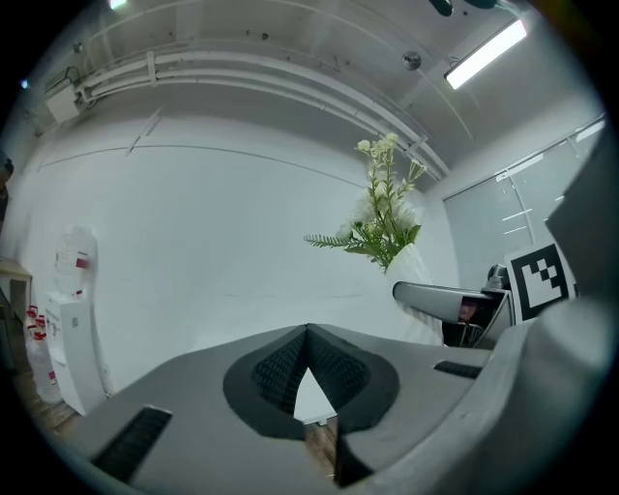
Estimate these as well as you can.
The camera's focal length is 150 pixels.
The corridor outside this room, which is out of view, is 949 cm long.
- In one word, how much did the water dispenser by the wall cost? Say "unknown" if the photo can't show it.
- Unknown
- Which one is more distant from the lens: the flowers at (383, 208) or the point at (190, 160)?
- the point at (190, 160)
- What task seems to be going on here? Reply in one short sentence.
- A gripper seems to be handling or approaching a small brown item near its fingertips, though the exact task isn't clear.
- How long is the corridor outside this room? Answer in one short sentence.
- The corridor outside this room is 949 cm long.
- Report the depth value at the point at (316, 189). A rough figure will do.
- approx. 53 inches
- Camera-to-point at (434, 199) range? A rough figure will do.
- approx. 84 inches
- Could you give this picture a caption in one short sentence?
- A fisheye view from a gripper shows a white room with a flower arrangement, a water dispenser and pipes along the ceiling.
